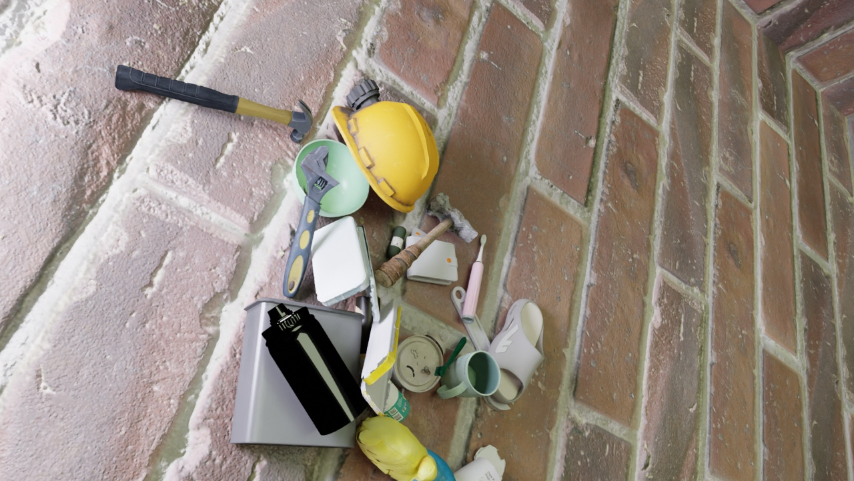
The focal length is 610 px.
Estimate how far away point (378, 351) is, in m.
0.982
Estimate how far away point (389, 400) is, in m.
1.057
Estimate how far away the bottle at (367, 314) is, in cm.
111.9
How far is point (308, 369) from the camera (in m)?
0.884
